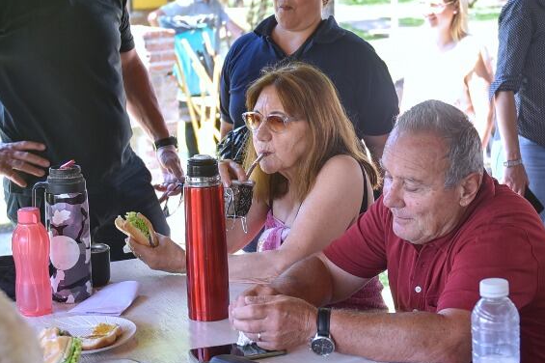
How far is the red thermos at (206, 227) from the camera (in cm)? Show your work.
Edges: (200, 154), (207, 322)
Actual size across the view ≈ 40.0 cm
Size in the image = √((207 − 200)² + (322 − 154)²) = 168 px
Focal length ≈ 1110 px
Distance from the camera = focal length × actual size / size in the image = 1110 × 40.0 / 168 = 264.3 cm
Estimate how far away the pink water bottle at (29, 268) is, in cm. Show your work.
Edges: (28, 207), (34, 317)
Actual size across the view ≈ 28.3 cm
Size in the image = √((34 − 28)² + (317 − 207)²) = 110 px
Distance from the camera = focal length × actual size / size in the image = 1110 × 28.3 / 110 = 285.6 cm
